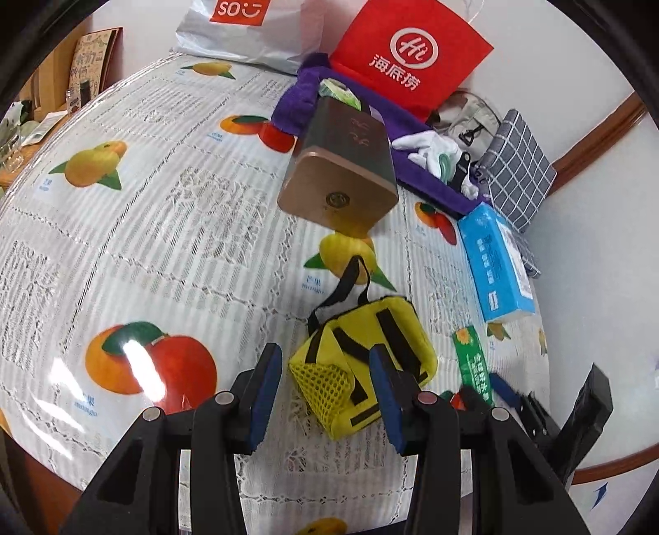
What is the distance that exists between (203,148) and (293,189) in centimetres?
10.0

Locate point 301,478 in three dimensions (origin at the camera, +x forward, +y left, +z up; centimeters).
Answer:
(12.2, 1.5, -11.9)

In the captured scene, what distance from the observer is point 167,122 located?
17.4cm

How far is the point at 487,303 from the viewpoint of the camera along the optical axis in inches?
10.85

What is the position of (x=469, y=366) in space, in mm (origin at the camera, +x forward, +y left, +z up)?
(224, -150, -84)

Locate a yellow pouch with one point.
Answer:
(363, 362)

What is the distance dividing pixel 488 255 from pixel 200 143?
351 millimetres

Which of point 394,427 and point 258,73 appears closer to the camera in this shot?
point 394,427

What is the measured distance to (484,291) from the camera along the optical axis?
283 mm

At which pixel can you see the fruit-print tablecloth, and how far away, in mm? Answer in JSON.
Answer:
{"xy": [165, 214], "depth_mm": 147}

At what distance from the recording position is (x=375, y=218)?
19.6 centimetres

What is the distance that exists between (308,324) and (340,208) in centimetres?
9.1

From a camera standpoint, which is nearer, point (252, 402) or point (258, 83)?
point (252, 402)

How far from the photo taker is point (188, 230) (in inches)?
5.96

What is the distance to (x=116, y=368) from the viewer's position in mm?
100

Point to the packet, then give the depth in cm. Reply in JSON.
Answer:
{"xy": [474, 362], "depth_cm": 22.6}

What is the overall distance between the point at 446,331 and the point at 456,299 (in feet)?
0.17

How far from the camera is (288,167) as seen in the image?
207 millimetres

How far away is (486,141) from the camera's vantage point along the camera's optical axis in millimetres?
392

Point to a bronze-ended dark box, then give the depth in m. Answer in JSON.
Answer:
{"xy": [338, 165], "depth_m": 0.154}

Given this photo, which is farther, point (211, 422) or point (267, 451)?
point (267, 451)
